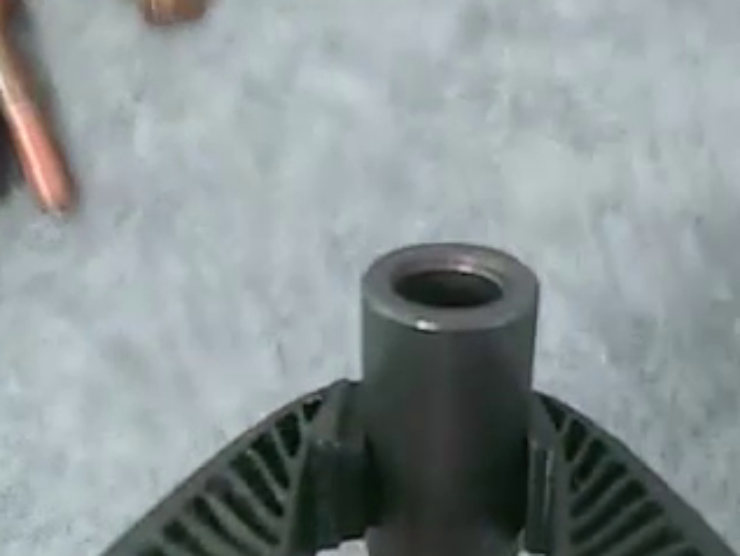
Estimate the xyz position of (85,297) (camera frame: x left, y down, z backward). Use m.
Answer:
(0.072, 0.005, -0.281)

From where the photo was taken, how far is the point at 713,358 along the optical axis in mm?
250

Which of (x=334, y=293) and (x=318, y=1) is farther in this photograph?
(x=318, y=1)

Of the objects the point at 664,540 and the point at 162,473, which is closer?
the point at 664,540

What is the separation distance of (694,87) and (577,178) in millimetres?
42

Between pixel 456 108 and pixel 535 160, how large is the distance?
2.7cm

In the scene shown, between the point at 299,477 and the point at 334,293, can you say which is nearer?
the point at 299,477

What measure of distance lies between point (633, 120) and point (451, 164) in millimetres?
50

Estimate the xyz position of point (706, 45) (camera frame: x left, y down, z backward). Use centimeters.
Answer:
(-9.2, -6.4, -27.9)

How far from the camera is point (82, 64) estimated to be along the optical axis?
11.99 inches

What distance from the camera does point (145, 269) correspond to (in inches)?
11.05

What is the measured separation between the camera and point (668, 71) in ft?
0.91

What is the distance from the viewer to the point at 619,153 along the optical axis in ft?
0.89

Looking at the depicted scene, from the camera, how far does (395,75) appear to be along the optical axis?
289 millimetres

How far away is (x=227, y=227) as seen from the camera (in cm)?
28.1

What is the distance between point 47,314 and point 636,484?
0.20 m

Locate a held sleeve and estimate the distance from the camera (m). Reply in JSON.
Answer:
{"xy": [447, 386], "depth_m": 0.113}

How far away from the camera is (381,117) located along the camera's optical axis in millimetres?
286
